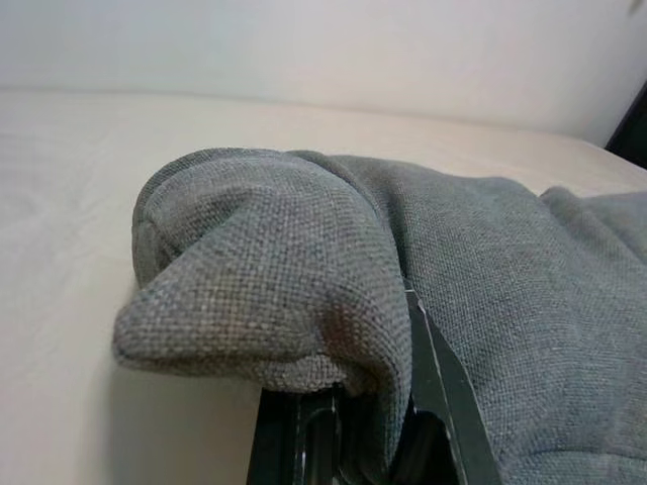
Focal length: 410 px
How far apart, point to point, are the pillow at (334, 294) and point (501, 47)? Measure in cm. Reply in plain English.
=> From the pillow at (334, 294) to point (501, 47) it is 97.0 cm.
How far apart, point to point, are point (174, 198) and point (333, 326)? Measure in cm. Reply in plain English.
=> From point (174, 198) to point (333, 326) it is 4.4 cm.
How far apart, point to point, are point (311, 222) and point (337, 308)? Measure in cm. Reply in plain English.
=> From point (311, 222) to point (337, 308) it is 1.4 cm.
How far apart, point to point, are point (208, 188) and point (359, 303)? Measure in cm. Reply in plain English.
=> From point (208, 188) to point (359, 303) it is 3.6 cm.
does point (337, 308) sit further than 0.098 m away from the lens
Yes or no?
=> No.
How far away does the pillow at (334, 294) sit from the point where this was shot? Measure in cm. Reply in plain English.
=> The estimated depth of the pillow at (334, 294) from the camera is 6.0 cm.
